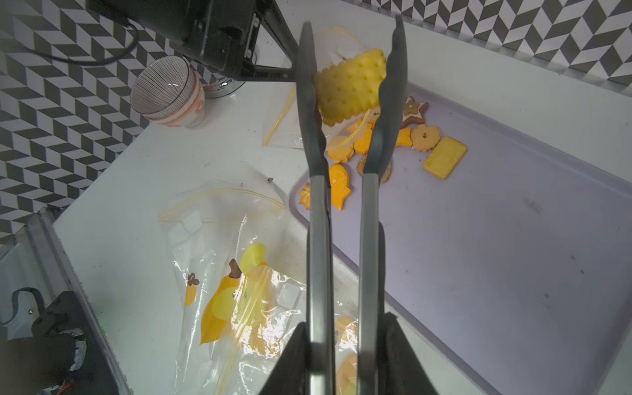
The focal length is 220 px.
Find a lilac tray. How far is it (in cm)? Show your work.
Position in the image: (510, 239)
Edge pixels: (450, 359), (547, 145)
Apparent span = sqrt((547 - 450)^2 + (359 - 145)^2) = 235 px
Physical span: about 28.0 cm
Depth = focal length * physical span / apparent span = 220 * 28.0 / 235 = 26.2 cm
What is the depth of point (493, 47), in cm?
36.2
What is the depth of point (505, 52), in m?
0.35
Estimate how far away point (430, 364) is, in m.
0.24
